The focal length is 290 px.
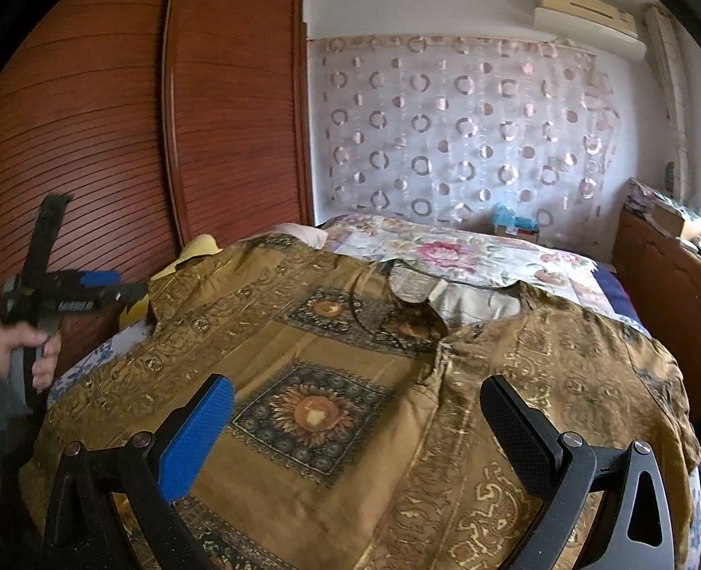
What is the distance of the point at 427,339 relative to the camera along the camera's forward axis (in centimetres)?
27.2

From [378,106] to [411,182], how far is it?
62.1cm

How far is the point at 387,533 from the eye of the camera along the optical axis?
0.12m

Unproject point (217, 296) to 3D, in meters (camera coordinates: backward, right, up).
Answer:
(-0.329, -0.161, -0.013)

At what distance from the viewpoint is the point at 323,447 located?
18.0cm

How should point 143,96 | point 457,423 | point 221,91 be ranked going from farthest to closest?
1. point 221,91
2. point 143,96
3. point 457,423

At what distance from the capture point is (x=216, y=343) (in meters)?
0.28

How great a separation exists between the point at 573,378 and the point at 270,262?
392mm

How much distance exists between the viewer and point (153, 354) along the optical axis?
25.1 centimetres

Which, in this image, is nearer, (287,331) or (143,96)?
(287,331)

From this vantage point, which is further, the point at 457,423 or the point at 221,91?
the point at 221,91

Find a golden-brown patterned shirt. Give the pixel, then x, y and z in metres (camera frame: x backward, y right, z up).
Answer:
(360, 396), at (-0.220, 0.007, -0.088)

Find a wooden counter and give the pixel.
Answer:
[667, 274]

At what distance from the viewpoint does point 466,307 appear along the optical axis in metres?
0.33

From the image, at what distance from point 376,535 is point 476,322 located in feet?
0.72

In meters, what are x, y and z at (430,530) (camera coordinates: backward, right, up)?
(-0.120, 0.045, -0.142)

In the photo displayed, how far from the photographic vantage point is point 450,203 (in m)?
1.94

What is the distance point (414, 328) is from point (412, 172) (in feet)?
6.21

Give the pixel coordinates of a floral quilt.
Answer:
[453,251]

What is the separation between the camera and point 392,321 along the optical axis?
0.31 m
